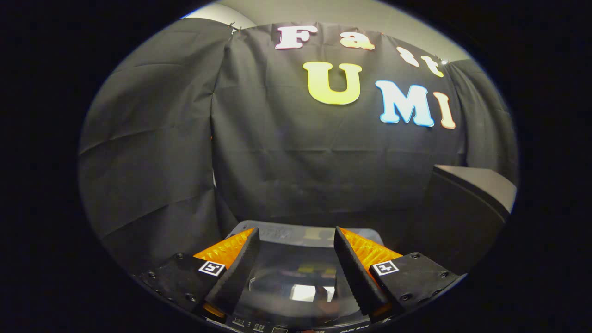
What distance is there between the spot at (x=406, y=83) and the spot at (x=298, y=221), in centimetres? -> Approx. 118.3 cm
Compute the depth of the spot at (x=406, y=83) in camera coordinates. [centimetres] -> Approx. 58.6 cm
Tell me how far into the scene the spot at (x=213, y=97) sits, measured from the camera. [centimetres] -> Approx. 61.1 cm
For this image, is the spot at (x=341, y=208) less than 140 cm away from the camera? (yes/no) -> Yes
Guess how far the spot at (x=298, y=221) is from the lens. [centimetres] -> Approx. 85.8 cm
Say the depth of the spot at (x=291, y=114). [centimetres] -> Approx. 71.7 cm
